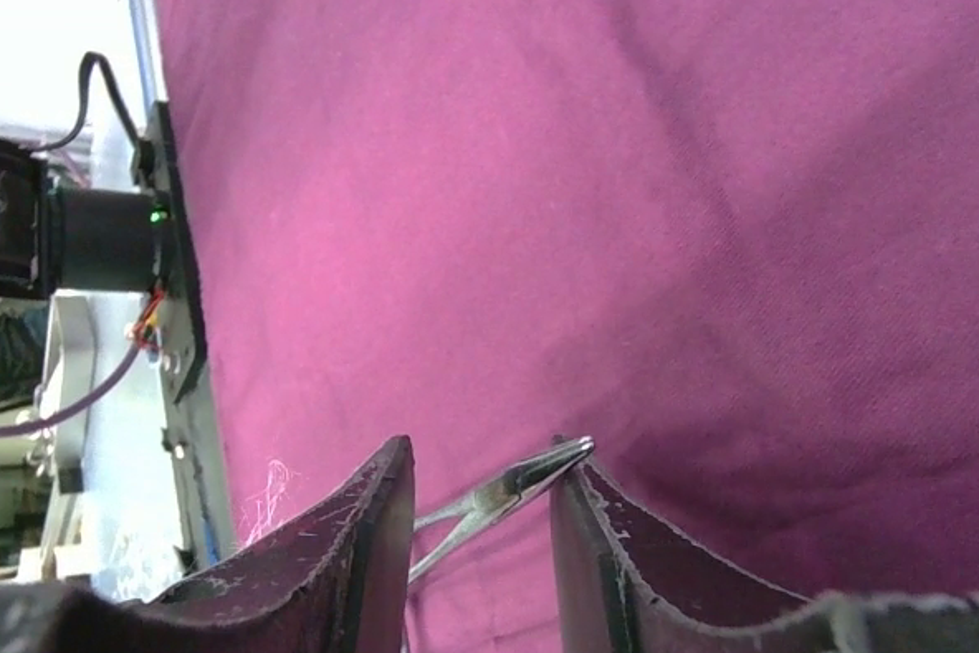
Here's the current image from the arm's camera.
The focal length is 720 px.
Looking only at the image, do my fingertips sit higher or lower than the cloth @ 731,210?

Lower

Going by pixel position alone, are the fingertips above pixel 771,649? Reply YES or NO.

YES

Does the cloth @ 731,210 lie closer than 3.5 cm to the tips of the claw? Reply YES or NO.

NO

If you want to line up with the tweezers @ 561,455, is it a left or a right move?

Right

